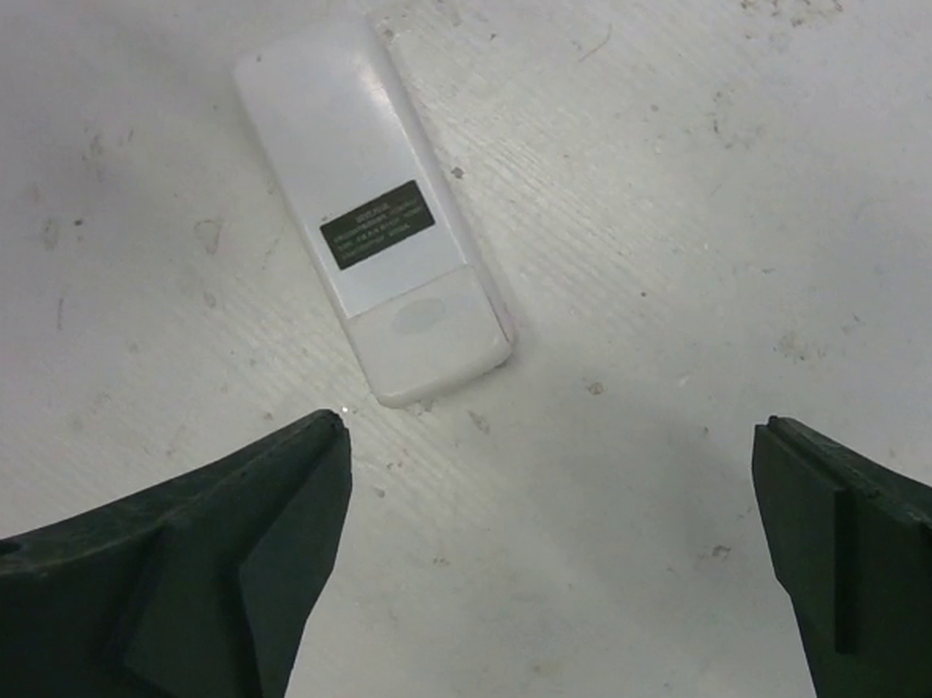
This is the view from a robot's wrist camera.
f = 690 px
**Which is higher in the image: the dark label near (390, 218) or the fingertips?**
the dark label near (390, 218)

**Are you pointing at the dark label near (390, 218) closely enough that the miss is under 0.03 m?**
no

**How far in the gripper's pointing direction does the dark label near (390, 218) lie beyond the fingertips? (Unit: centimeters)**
10.2 cm

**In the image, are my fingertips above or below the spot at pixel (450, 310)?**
below

